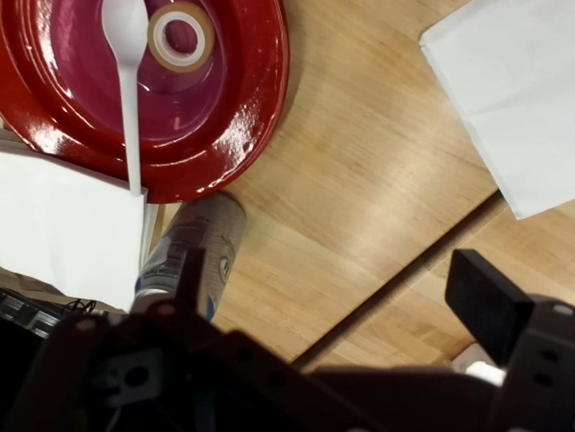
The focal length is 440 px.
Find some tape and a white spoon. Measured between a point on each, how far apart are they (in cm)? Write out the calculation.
Tape: at (203, 38), depth ≈ 30.0 cm
White spoon: at (129, 89), depth ≈ 30.9 cm
Difference across the image ≈ 6.2 cm
Depth difference = 30.9 - 30.0 = 0.9 cm
Straight-line distance = √(difference across the image² + depth difference²) = √(6.2² + 0.9²) = 6.3 cm
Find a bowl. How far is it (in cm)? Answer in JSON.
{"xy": [77, 72], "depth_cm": 35.2}
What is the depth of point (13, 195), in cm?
40.4
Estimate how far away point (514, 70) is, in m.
0.28
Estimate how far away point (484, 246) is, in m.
0.36
